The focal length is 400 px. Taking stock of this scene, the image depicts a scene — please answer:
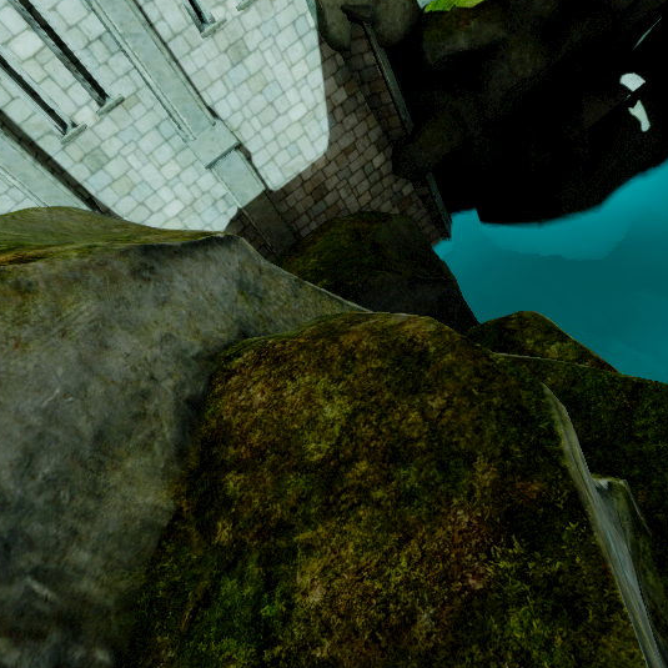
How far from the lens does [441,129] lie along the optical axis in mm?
9640

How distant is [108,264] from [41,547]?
1245 millimetres

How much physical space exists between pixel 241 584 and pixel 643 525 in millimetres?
2257

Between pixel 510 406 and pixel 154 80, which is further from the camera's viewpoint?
pixel 154 80

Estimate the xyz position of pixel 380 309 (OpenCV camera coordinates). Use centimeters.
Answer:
(94, -53, 821)

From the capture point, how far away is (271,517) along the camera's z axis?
157 cm

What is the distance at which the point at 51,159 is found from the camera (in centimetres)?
747

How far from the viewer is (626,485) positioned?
98.1 inches

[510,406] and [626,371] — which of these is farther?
[626,371]

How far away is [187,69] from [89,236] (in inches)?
261

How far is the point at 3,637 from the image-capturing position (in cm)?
125

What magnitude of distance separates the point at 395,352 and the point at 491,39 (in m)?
9.10

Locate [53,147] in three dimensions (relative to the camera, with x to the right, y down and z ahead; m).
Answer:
(-5.44, -3.61, 7.38)

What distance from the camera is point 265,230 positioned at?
9582 millimetres

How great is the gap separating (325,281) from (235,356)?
19.3 feet

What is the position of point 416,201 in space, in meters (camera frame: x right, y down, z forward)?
(2.50, -4.05, 11.99)

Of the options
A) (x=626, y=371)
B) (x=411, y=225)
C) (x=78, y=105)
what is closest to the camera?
(x=78, y=105)

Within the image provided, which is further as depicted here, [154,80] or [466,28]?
[466,28]

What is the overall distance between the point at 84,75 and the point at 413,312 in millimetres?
8420

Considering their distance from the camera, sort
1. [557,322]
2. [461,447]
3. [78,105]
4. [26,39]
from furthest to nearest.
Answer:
[557,322] > [78,105] > [26,39] > [461,447]

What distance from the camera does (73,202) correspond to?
25.0ft

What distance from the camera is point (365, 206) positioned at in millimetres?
11276

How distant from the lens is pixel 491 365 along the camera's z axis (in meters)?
1.69
